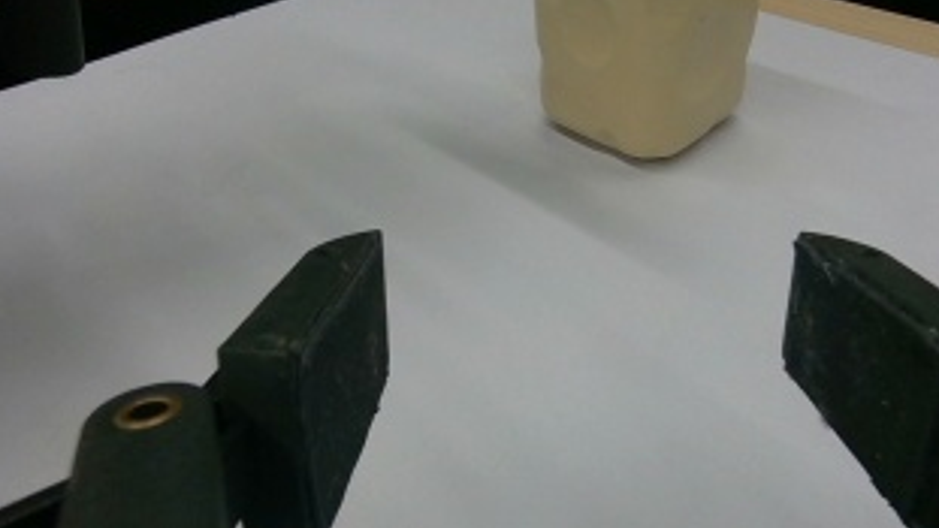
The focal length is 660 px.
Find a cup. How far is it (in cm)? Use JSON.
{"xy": [650, 1], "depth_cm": 24.7}
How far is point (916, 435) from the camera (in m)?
0.072
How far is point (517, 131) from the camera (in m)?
0.332
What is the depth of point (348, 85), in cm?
38.2
